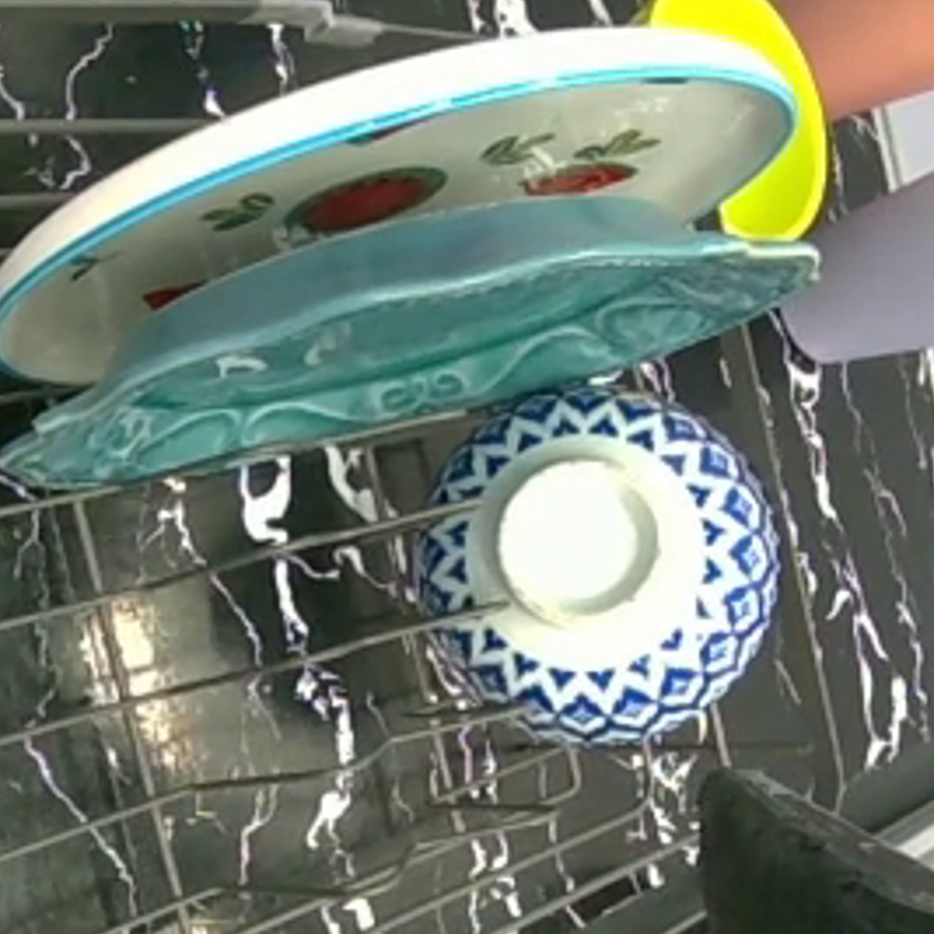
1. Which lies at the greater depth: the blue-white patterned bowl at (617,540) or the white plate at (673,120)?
The blue-white patterned bowl
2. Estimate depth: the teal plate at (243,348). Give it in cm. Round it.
Approx. 26 centimeters
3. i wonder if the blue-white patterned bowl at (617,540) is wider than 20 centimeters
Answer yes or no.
No
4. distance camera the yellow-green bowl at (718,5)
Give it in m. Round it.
Approx. 0.54 meters
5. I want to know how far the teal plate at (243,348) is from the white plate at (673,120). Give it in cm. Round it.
Approx. 14 centimeters
